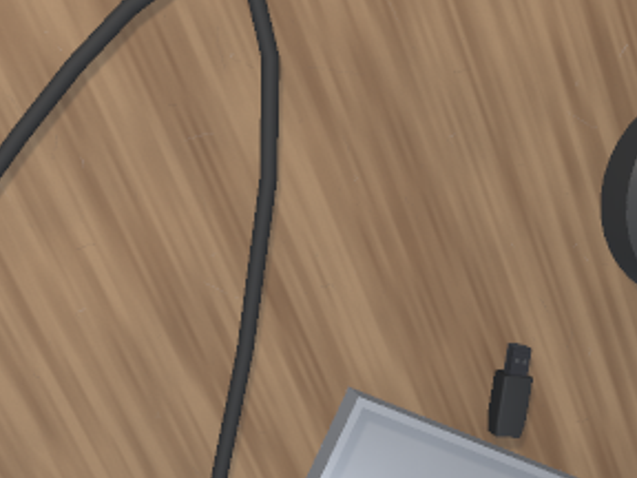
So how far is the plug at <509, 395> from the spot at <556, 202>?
Close to 8.0cm.
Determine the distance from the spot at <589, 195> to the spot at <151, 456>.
It's about 20.6cm.
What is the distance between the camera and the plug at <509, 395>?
About 34.3cm from the camera.
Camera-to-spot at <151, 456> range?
The camera is 31.6cm from the spot at <151, 456>.
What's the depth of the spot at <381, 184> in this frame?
I'd estimate 32.7cm.
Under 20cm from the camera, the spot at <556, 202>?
No
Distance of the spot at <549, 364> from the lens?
About 35.7cm from the camera.
